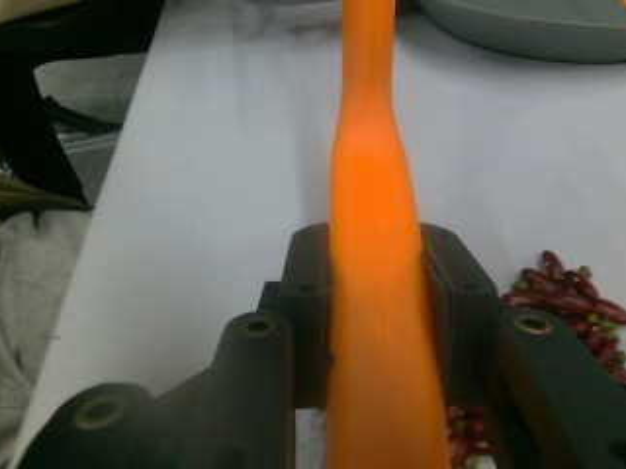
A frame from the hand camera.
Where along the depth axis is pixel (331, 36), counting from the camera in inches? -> 11.3
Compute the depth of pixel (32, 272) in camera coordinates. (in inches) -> 12.6
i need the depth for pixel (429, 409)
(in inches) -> 2.8
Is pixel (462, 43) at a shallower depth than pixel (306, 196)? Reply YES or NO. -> NO
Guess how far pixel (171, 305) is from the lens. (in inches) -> 6.9
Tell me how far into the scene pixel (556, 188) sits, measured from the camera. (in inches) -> 7.2
